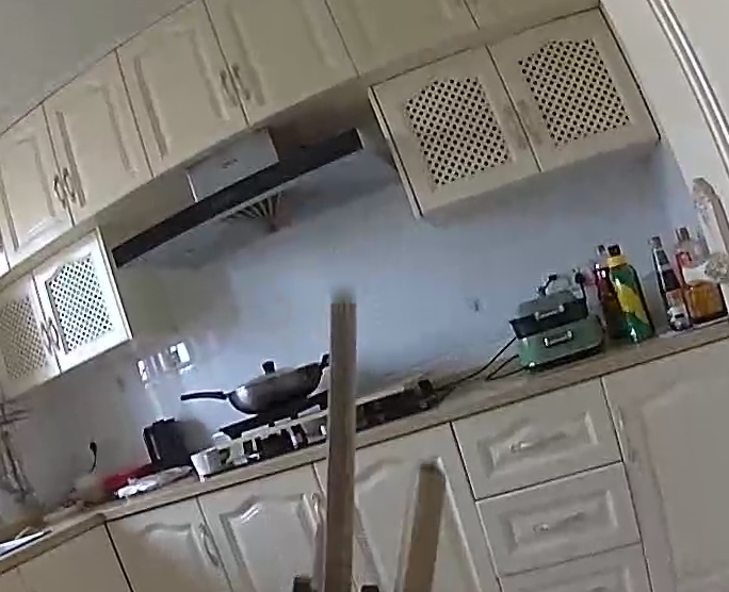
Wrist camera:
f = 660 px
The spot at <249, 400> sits 2.00 metres from the camera.
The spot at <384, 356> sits 2.18 metres from the camera.
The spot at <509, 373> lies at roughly 1.89 metres from the camera.
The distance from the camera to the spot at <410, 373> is 2.15 metres.
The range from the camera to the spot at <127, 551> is 1.91 metres.
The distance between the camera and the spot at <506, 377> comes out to 1.80 metres.
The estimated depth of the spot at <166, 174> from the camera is 2.03 metres.
